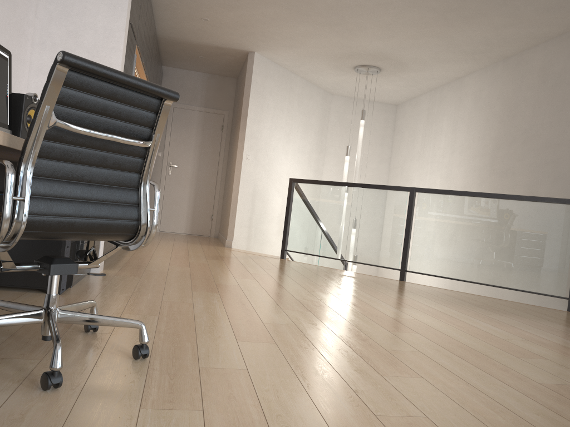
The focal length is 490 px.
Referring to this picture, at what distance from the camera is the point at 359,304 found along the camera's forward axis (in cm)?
352

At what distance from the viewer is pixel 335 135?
341 inches

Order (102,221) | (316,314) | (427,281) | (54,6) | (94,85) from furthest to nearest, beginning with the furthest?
(427,281)
(54,6)
(316,314)
(102,221)
(94,85)

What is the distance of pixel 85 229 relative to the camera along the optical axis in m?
1.66

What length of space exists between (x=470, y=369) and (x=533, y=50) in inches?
176

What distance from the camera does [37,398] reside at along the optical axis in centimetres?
140

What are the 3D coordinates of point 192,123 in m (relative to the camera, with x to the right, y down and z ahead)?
(-1.52, -1.48, 8.15)

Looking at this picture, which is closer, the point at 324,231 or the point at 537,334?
the point at 537,334

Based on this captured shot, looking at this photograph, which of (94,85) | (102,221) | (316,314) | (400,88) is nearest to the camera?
(94,85)

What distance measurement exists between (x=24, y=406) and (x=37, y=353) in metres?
0.45

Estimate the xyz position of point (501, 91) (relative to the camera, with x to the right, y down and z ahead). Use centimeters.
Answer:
(258, -146, 588)

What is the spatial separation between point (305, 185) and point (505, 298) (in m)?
2.58

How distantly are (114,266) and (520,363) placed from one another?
9.73 ft

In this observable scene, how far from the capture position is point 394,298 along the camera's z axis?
3.99 m

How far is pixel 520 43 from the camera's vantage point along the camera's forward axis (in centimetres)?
535

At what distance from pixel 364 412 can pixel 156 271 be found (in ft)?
8.84

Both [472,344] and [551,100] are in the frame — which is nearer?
[472,344]

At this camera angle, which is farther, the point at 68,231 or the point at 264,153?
the point at 264,153

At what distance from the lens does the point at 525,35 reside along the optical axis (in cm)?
514

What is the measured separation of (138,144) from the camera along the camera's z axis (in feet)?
5.57

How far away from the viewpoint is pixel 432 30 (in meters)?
5.28

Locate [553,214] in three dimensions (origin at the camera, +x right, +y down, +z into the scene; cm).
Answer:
(246, 1, 451)

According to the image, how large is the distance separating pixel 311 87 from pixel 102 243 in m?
5.26
